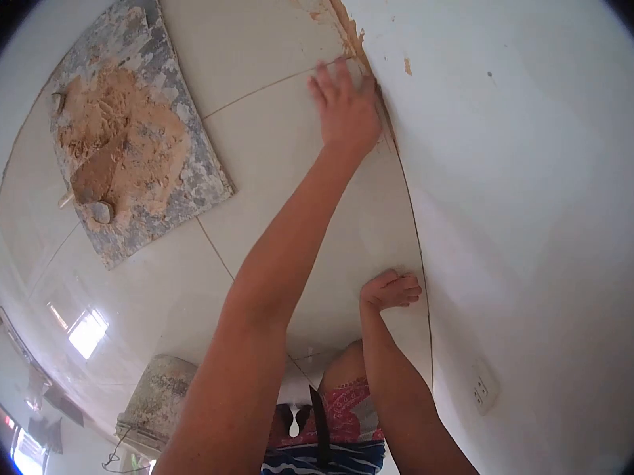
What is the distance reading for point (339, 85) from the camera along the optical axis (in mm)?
307

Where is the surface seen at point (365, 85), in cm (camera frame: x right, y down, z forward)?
(7.3, -23.6, 31.8)

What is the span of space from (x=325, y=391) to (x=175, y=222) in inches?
19.18

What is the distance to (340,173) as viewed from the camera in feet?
1.012

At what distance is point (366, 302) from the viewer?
1.593 ft

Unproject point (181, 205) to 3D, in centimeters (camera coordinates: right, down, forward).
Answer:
(-25.3, -6.2, 40.5)

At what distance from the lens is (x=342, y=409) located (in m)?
0.414

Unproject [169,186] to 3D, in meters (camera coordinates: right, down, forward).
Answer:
(-0.277, -0.098, 0.390)

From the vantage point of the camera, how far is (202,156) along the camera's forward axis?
372mm

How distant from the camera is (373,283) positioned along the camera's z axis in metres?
0.487

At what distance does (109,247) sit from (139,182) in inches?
7.97

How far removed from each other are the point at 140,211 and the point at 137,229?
0.141 feet

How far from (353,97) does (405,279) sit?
359 millimetres

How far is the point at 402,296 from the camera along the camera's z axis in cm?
48.1

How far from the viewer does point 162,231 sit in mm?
424

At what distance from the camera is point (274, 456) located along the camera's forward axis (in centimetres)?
21.9

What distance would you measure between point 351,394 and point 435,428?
0.246m
